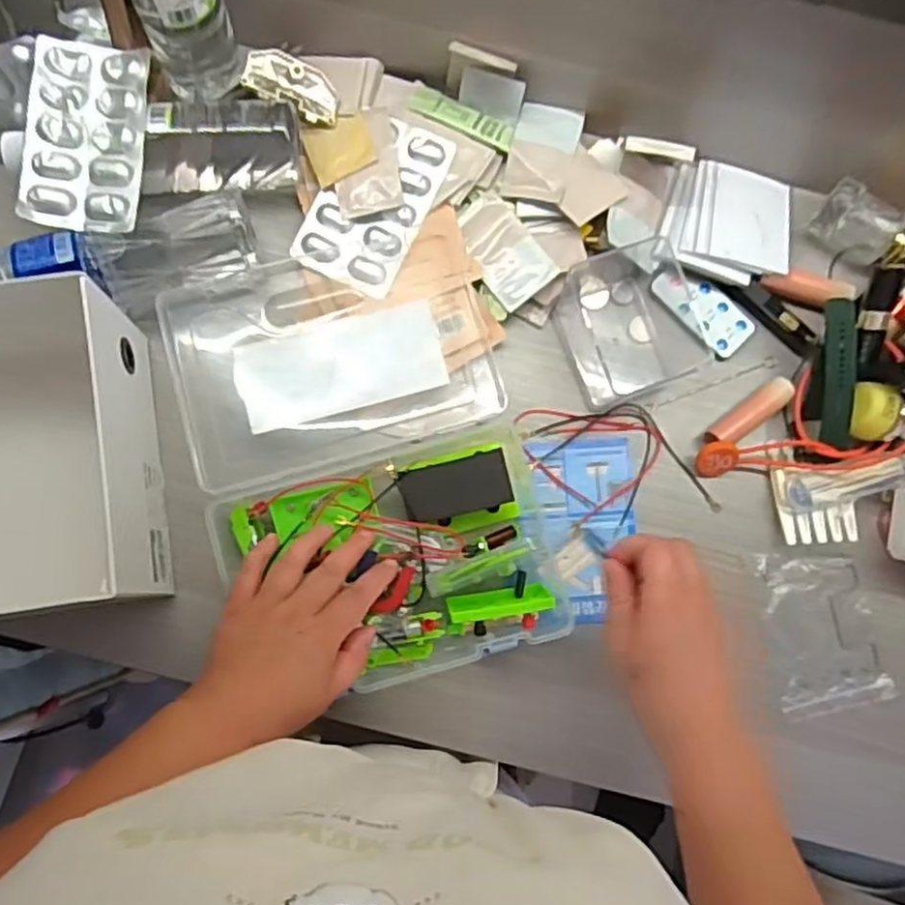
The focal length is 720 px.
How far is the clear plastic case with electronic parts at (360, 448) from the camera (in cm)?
52.6
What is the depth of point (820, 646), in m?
0.542
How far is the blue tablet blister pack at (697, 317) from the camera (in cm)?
56.2
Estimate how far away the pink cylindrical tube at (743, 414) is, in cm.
55.0
